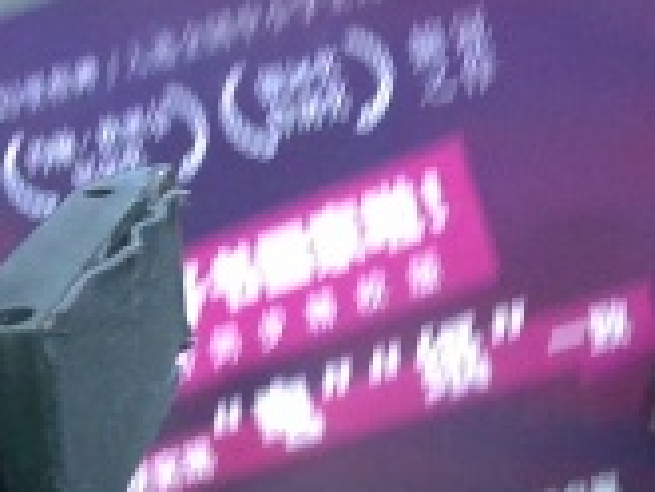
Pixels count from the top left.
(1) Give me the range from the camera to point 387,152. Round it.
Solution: roughly 0.13 m
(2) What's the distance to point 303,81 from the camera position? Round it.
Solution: roughly 0.13 m
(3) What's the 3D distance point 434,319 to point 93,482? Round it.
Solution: roughly 0.07 m
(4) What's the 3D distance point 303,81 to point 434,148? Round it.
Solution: roughly 0.02 m
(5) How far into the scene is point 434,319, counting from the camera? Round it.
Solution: roughly 0.14 m
